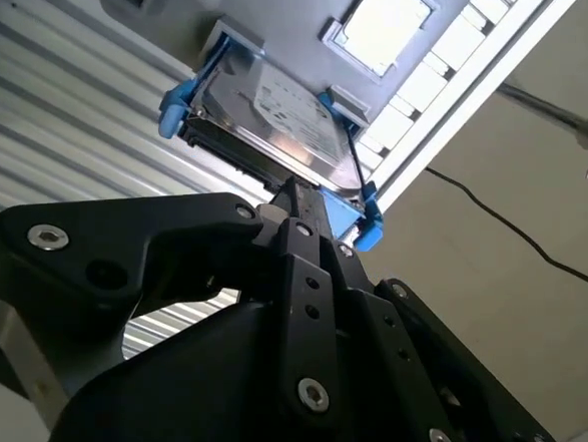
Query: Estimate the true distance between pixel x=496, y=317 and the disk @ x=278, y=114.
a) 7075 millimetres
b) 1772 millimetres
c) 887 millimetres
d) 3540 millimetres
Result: b) 1772 millimetres
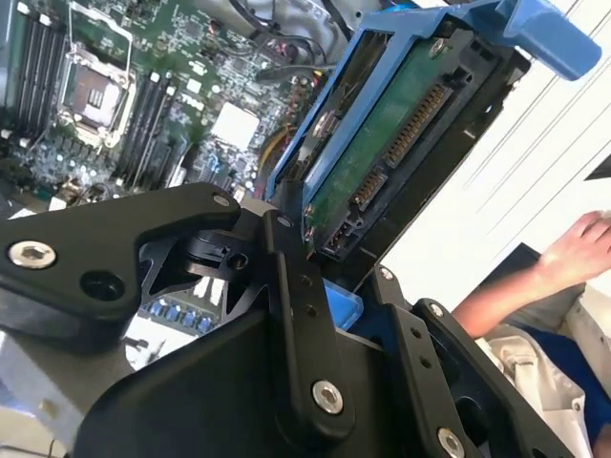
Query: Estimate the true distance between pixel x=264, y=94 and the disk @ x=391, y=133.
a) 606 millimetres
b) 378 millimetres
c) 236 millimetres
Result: b) 378 millimetres
